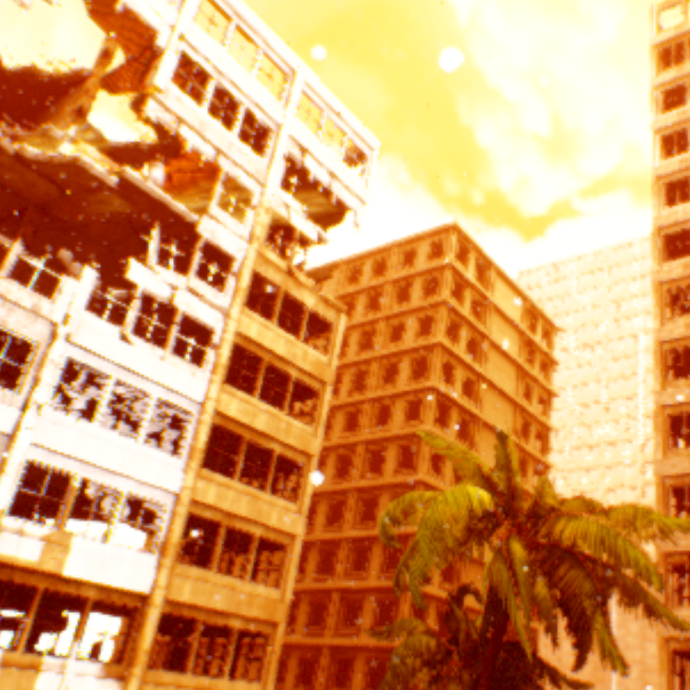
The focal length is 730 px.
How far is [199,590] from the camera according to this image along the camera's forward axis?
23291 mm

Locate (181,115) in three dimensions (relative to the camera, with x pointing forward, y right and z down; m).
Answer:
(26.66, -5.19, -7.66)

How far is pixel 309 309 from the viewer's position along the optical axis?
2952cm

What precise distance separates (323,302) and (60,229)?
9.61 m

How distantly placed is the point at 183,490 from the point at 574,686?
1291 centimetres

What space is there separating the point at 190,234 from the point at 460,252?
28640mm

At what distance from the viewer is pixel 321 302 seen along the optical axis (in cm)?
3007

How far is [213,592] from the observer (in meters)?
23.6

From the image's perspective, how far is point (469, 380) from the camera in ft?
157

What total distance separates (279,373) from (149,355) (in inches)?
274

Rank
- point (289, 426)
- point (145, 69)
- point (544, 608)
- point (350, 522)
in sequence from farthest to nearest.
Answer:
1. point (350, 522)
2. point (145, 69)
3. point (289, 426)
4. point (544, 608)

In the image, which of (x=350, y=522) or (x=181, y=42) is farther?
(x=350, y=522)

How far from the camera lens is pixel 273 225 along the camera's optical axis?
31231 mm

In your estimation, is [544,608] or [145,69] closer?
[544,608]

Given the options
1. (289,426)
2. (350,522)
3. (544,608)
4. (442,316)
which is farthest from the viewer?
(442,316)

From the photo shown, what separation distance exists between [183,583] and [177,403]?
5.51 meters

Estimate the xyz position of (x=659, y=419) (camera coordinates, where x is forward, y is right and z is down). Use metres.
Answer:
(27.65, 12.73, 3.02)

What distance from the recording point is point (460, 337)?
47.7 meters

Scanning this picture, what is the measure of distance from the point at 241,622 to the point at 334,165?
61.1 ft

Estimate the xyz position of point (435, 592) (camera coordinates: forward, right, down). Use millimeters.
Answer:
(40132, 5192, 13964)

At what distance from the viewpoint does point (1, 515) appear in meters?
19.7

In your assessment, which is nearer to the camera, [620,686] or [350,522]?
[350,522]

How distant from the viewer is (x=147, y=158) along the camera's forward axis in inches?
1352
